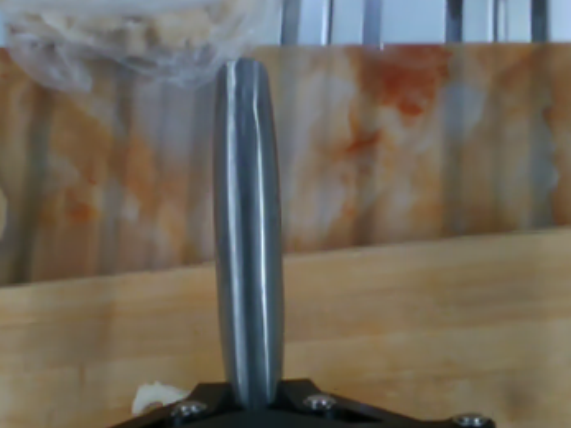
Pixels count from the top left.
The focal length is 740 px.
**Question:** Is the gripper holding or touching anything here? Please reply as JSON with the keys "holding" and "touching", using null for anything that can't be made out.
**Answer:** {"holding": null, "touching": null}

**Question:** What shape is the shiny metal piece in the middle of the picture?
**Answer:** It is long and narrow, with gently bulging sides and a blunt, rounded end.

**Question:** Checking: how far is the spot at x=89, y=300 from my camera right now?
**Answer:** Roughly 13.0 inches from the viewpoint.

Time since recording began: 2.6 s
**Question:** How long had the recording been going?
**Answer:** It had been going for 2.6 seconds.

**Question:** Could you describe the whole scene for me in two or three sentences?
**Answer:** A smooth silver metal piece points up the middle of the view from a dark mount with round metal fasteners at the bottom edge. Behind it are a pale wooden surface and a strip covered in reddish-orange smears. At the top are a clear plastic bag with pale contents and some silvery bars or ridges.

